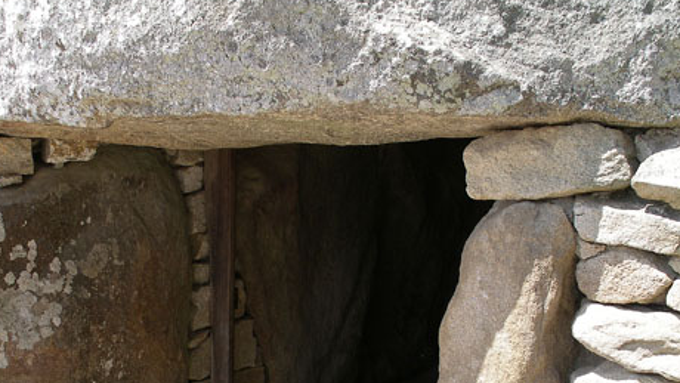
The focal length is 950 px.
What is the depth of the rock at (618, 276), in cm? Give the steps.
Edges: (575, 277), (672, 277)
Physical size ≈ 26.2 cm
Size in pixels = 672 - 575 = 97 px
Distance = focal length * physical size / size in pixels = 950 * 26.2 / 97 = 256.6 cm
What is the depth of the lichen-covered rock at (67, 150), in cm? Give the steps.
Edges: (42, 146), (96, 152)
Physical size ≈ 18.2 cm
Size in pixels = sqrt((96 - 42)^2 + (152 - 146)^2) = 54 px
Distance = focal length * physical size / size in pixels = 950 * 18.2 / 54 = 320.2 cm
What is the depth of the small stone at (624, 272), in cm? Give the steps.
Edges: (575, 277), (672, 277)
Physical size ≈ 26.2 cm
Size in pixels = 672 - 575 = 97 px
Distance = focal length * physical size / size in pixels = 950 * 26.2 / 97 = 256.6 cm
